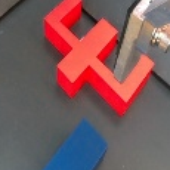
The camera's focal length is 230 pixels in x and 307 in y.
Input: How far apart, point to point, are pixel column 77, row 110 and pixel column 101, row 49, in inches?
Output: Best guess: 2.9 inches.
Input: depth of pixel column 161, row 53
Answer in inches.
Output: It's roughly 13.8 inches from the lens.
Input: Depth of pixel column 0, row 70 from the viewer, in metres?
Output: It's 0.336 metres away.
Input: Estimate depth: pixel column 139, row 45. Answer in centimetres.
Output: Close to 12.1 centimetres.
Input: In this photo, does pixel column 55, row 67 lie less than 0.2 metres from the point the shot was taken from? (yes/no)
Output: no
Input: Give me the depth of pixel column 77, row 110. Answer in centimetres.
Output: That's 32.4 centimetres.
